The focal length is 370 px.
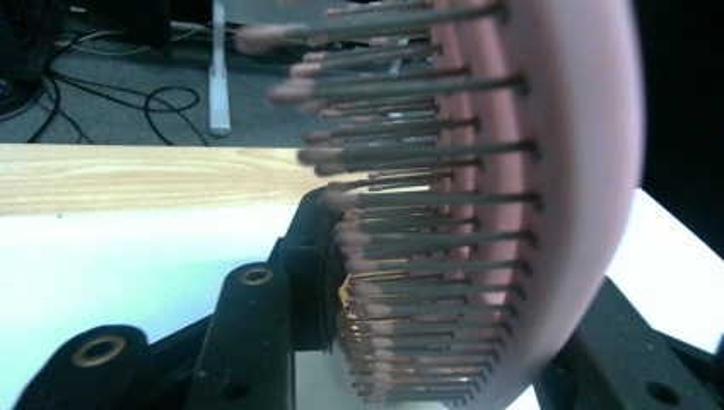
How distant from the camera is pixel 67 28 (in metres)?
1.477

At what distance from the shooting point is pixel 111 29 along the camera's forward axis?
5.071 feet

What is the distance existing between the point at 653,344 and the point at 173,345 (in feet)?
0.250

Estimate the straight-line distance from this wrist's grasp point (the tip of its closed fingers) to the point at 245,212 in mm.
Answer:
187

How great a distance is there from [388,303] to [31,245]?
242 mm

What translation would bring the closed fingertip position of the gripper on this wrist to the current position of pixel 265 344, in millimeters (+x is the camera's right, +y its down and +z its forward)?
(-24, 14, -57)

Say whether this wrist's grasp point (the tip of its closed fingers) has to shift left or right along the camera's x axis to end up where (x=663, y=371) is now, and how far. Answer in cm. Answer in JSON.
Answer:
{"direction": "right", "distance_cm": 3.3}

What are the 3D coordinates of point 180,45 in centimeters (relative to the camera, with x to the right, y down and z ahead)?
(-80.3, -70.8, 162.5)

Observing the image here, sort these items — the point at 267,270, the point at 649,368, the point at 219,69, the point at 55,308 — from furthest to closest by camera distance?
1. the point at 219,69
2. the point at 55,308
3. the point at 267,270
4. the point at 649,368

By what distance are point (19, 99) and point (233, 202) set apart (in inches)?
50.83

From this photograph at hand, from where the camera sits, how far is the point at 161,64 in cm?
148.4

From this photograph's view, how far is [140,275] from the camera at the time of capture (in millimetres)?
217

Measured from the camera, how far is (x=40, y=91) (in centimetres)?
119.2

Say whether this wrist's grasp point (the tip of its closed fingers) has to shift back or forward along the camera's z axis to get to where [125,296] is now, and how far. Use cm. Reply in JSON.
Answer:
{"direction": "forward", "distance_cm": 9.3}

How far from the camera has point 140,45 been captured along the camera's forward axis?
1.539 meters

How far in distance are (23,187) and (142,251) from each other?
0.362ft

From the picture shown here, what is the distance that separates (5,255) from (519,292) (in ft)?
0.877

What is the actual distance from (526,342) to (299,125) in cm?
145.3

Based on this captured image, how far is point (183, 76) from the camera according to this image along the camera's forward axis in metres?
1.470

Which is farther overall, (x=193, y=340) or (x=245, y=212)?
(x=245, y=212)

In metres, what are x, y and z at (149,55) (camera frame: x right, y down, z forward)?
(-0.870, -0.614, 1.505)

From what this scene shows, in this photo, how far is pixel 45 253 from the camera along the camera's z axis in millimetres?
212

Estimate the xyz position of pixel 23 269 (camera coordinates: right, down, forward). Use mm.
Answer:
(-186, 35, 202)

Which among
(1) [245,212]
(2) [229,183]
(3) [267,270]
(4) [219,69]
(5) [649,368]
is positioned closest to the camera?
(5) [649,368]

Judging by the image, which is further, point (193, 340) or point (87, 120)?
point (87, 120)

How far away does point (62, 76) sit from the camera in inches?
50.19

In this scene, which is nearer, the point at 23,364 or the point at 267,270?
the point at 267,270
